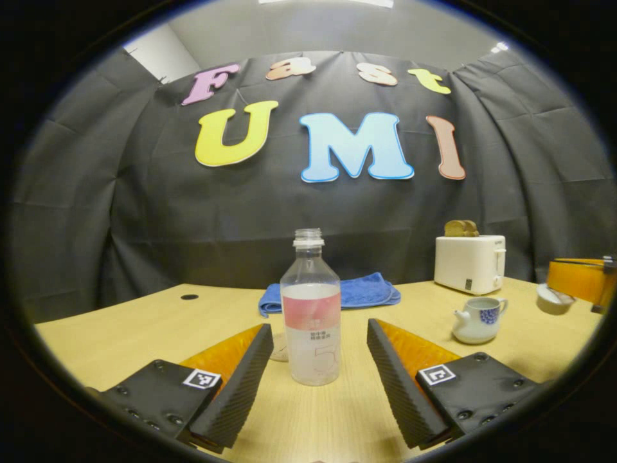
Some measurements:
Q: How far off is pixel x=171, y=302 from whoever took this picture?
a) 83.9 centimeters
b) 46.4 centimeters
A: b) 46.4 centimeters
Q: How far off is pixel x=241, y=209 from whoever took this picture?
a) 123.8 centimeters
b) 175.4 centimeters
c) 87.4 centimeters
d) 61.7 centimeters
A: d) 61.7 centimeters
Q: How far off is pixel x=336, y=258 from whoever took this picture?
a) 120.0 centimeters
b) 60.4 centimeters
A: b) 60.4 centimeters
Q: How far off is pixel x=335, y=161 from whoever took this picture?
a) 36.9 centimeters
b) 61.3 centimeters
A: b) 61.3 centimeters
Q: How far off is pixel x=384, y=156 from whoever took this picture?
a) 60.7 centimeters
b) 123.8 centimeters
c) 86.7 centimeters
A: a) 60.7 centimeters
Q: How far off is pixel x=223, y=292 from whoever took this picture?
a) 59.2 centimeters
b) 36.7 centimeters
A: a) 59.2 centimeters
